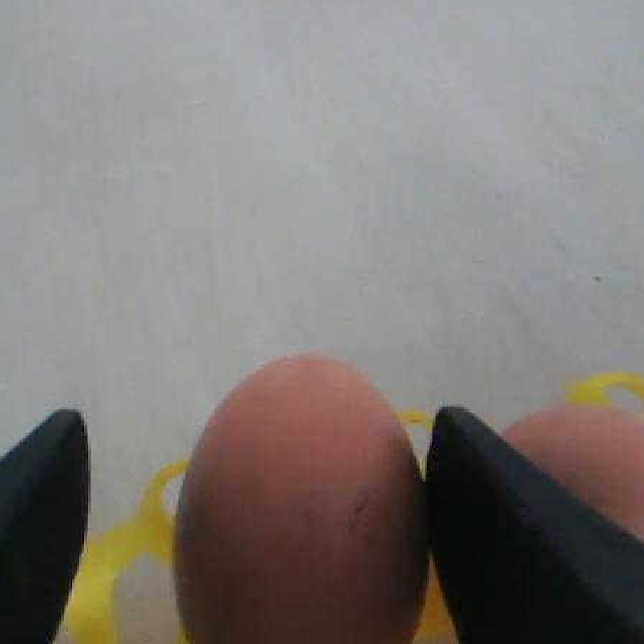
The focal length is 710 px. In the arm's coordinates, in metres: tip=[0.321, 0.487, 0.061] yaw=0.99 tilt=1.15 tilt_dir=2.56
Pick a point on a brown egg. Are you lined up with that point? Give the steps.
Brown egg: pixel (301, 500)
Where the gripper would land if it went straight down: (258, 457)
Error right in the image ≈ 0.005 m
Error up in the image ≈ -0.016 m
Image right, in the arm's axes = (cos(yaw), sin(yaw)) = (cos(0.99), sin(0.99)) = (0.549, 0.836)
Image up, in the arm's axes = (-sin(yaw), cos(yaw)) = (-0.836, 0.549)
Move = error right · image right + error up · image up = 0.005 · (0.549, 0.836) + (-0.016) · (-0.836, 0.549) = (0.016, -0.005) m
New position = tip + move = (0.321, 0.487) + (0.016, -0.005) = (0.337, 0.482) m
Length of the move = √(0.016² + (-0.005)²) = 0.017 m
Lined up (within 0.02 m)? 0.017 < 0.02, so yes
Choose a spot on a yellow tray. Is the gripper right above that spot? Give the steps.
Yellow tray: pixel (96, 579)
Where the gripper would land if it went straight down: (258, 457)
Error right in the image ≈ -0.032 m
Error up in the image ≈ -0.006 m
Image right, in the arm's axes = (cos(yaw), sin(yaw)) = (cos(0.99), sin(0.99)) = (0.549, 0.836)
Image up, in the arm's axes = (-sin(yaw), cos(yaw)) = (-0.836, 0.549)
Move = error right · image right + error up · image up = -0.032 · (0.549, 0.836) + (-0.006) · (-0.836, 0.549) = (-0.013, -0.030) m
New position = tip + move = (0.321, 0.487) + (-0.013, -0.030) = (0.308, 0.457) m
Length of the move = √((-0.013)² + (-0.030)²) = 0.033 m
Lined up (within 0.02 m)? 0.033 ≥ 0.02, so no
